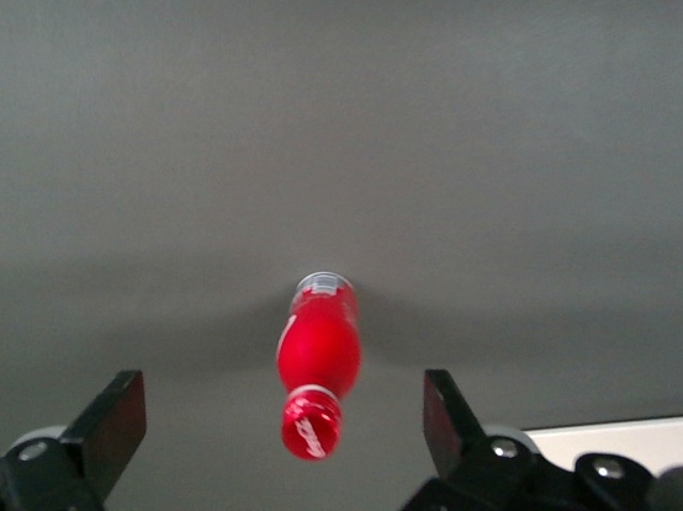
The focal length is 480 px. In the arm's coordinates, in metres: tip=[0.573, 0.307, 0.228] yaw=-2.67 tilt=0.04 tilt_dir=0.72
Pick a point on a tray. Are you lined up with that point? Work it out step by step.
Tray: pixel (614, 432)
Where the gripper would land: (310, 241)
Gap right in the picture: about 0.254 m
Gap up in the picture: about -0.167 m
Picture right, in the arm's axes = (cos(yaw), sin(yaw)) = (cos(-2.67), sin(-2.67)) = (-0.891, -0.454)
Picture up, in the arm's axes = (-sin(yaw), cos(yaw)) = (0.454, -0.891)
Move = gap right * picture right + gap up * picture up = 0.254 * (-0.891, -0.454) + (-0.167) * (0.454, -0.891) = (-0.302, 0.033) m
Target = tip + move = (0.573, 0.307) + (-0.302, 0.033) = (0.271, 0.340) m
Length of the move = sqrt((-0.302)^2 + 0.033^2) = 0.304 m
Lined up (within 0.02 m)? 0.304 >= 0.02, so no
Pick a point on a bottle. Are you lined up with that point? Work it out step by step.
Bottle: pixel (321, 352)
Where the gripper would land: (310, 241)
Gap right in the picture: about 0.010 m
Gap up in the picture: about -0.037 m
Picture right, in the arm's axes = (cos(yaw), sin(yaw)) = (cos(-2.67), sin(-2.67)) = (-0.891, -0.454)
Picture up, in the arm's axes = (-sin(yaw), cos(yaw)) = (0.454, -0.891)
Move = gap right * picture right + gap up * picture up = 0.010 * (-0.891, -0.454) + (-0.037) * (0.454, -0.891) = (-0.026, 0.028) m
Target = tip + move = (0.573, 0.307) + (-0.026, 0.028) = (0.547, 0.335) m
Length of the move = sqrt((-0.026)^2 + 0.028^2) = 0.038 m
Lined up (within 0.02 m)? 0.038 >= 0.02, so no
